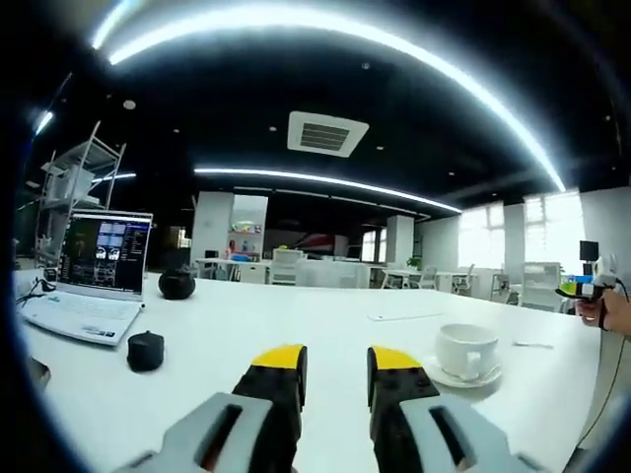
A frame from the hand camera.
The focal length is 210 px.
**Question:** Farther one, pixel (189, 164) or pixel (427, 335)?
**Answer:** Pixel (189, 164)

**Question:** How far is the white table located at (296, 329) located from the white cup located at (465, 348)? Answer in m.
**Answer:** 0.351 metres

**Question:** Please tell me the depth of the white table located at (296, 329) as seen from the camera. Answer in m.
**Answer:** 0.445 metres

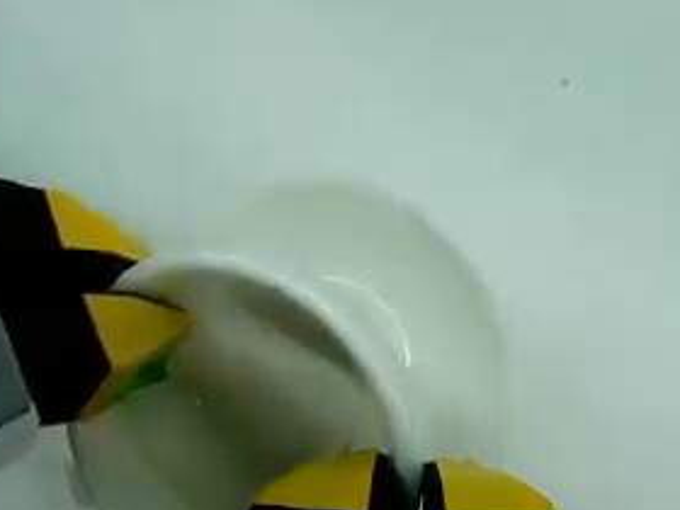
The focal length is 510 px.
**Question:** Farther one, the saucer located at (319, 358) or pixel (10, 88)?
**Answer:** Pixel (10, 88)

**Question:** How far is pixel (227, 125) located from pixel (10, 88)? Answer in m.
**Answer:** 0.167 metres

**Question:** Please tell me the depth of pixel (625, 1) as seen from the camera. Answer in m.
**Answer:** 0.184 metres

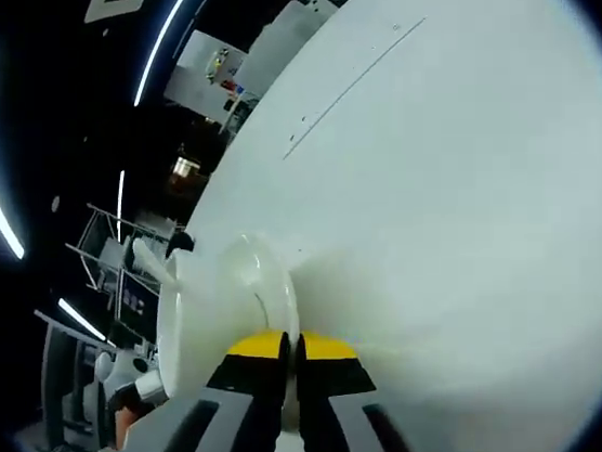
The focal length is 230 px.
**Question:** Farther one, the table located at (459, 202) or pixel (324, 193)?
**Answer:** Pixel (324, 193)

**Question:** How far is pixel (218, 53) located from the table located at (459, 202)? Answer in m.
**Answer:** 3.998 metres

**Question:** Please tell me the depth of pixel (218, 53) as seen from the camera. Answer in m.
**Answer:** 2.689 metres

